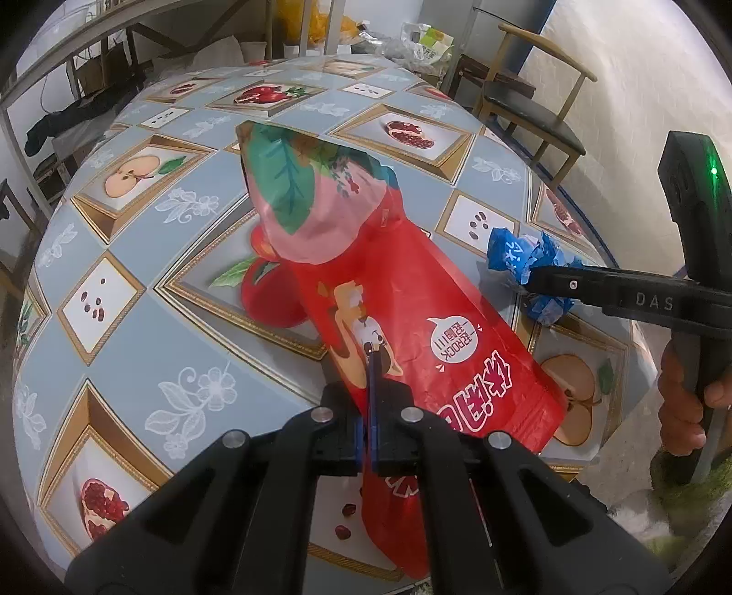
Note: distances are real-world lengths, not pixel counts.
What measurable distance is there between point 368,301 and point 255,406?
2.99 inches

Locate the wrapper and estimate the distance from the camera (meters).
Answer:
(526,252), 0.153 meters

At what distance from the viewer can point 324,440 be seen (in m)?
0.072

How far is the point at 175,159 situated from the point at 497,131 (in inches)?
68.29

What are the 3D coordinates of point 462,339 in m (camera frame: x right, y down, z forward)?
(0.052, 0.026, 0.146)

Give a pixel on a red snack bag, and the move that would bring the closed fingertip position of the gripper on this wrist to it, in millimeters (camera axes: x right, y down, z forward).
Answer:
(389, 293), offset (12, -34, 15)

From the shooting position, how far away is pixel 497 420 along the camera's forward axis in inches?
4.97

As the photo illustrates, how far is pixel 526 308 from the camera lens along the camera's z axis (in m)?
0.173

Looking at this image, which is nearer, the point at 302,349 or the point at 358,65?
the point at 302,349

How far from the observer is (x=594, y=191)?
40.97 inches

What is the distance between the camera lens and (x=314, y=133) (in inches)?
9.67

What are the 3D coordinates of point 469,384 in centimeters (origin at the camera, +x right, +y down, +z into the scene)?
(5.3, 4.8, 13.4)

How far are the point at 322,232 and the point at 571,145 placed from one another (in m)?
0.998

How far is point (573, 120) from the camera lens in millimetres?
988

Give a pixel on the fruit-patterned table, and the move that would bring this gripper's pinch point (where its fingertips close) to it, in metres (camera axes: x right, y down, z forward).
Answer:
(192, 321), offset (-0.096, -0.018, 0.003)

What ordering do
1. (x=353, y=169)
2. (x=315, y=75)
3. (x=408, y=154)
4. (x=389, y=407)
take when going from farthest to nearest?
(x=315, y=75) > (x=408, y=154) > (x=353, y=169) > (x=389, y=407)

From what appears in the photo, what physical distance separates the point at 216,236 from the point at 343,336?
0.379 feet

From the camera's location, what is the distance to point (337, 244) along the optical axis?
0.402ft

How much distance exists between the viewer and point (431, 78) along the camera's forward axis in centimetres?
110.4

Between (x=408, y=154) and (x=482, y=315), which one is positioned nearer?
(x=482, y=315)
